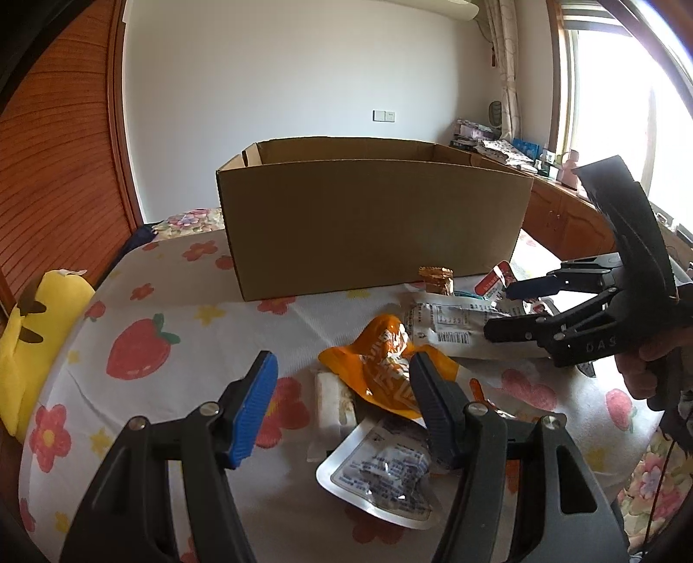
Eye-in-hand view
[INFO] range the open cardboard box at (373, 217) to the silver pouch at (451, 329): 10.3 centimetres
[INFO] 3D distance between the gold-wrapped snack at (436, 279) and the red packet at (494, 279): 6.7 centimetres
[INFO] distance camera to the flower-and-strawberry cloth at (173, 325): 20.0 centimetres
[INFO] distance from the low wooden cabinet at (563, 217) to the flower-and-strawberry cloth at (173, 325): 149.9 centimetres
[INFO] depth reading for the low wooden cabinet at (563, 217): 95.3 centimetres
[INFO] pixel (269, 99) to pixel (552, 232) dist: 185.3 centimetres
[INFO] the red packet at (494, 279) depth estimate: 23.7 centimetres
